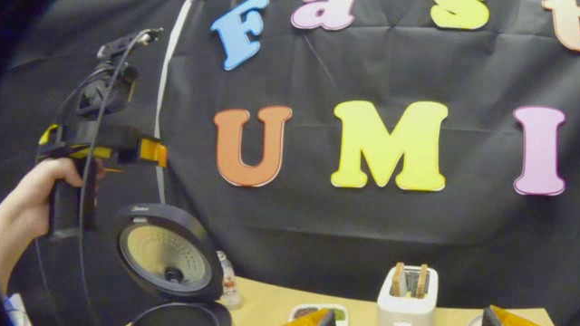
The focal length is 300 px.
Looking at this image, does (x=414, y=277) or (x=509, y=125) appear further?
(x=509, y=125)

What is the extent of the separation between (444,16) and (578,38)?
491mm

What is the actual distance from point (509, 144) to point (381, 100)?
1.399 feet

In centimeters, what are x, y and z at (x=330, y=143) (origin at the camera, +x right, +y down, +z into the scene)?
(12.8, -7.1, 94.1)

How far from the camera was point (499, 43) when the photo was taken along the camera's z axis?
0.695 m

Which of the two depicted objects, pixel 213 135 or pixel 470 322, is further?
pixel 213 135

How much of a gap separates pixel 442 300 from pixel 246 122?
3.167 feet

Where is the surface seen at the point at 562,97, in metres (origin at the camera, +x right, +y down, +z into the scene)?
(0.778, -0.276, 0.581)

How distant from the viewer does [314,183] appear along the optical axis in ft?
3.140

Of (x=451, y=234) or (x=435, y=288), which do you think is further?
(x=451, y=234)

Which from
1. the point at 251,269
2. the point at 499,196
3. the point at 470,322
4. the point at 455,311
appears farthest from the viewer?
the point at 251,269

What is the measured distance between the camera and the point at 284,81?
3.348 ft

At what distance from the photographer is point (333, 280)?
36.00 inches

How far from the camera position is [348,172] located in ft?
3.000

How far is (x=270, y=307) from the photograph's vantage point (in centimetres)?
77.8

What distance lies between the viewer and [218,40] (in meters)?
1.103

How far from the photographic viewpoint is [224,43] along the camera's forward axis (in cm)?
109.5

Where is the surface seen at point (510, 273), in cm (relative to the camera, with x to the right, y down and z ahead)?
(64.9, 38.2, 63.8)

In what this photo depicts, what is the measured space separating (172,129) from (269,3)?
675mm

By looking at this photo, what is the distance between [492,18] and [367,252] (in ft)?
3.291

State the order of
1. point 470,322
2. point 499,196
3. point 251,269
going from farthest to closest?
point 251,269, point 499,196, point 470,322

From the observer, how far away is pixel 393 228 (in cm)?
83.3

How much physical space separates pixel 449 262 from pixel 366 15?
3.272 feet
